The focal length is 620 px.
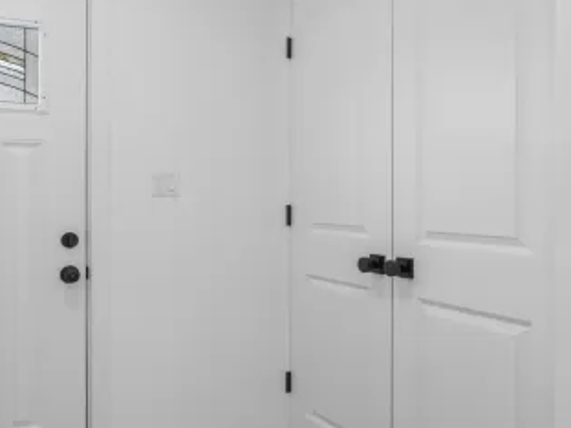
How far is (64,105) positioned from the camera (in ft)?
7.88

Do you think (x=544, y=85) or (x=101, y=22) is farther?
(x=101, y=22)

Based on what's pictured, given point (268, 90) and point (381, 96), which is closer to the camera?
point (381, 96)

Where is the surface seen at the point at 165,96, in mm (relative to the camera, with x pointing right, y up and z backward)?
(-522, 507, -2598)

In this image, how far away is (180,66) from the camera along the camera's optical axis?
2.63 metres

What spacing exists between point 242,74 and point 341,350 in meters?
1.27

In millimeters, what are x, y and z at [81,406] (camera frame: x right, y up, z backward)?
(-841, -786, -2483)

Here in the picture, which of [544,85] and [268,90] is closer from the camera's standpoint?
[544,85]

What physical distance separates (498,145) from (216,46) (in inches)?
53.9

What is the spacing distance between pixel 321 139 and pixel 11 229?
1.29m

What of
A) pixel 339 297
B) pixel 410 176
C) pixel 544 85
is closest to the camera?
pixel 544 85

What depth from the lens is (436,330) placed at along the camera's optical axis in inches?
82.1

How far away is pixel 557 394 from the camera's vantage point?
4.68 ft

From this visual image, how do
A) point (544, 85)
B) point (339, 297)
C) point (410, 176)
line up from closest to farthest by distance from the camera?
point (544, 85)
point (410, 176)
point (339, 297)

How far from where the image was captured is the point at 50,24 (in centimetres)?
237

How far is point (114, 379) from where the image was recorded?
251 centimetres

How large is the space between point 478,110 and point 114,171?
55.0 inches

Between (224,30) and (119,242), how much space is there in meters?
1.05

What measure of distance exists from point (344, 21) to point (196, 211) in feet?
3.27

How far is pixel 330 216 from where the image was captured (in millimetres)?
2565

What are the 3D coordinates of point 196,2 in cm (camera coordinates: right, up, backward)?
(-40, 93, -266)

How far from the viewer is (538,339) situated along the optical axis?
5.80 ft

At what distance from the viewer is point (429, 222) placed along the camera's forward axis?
6.86ft
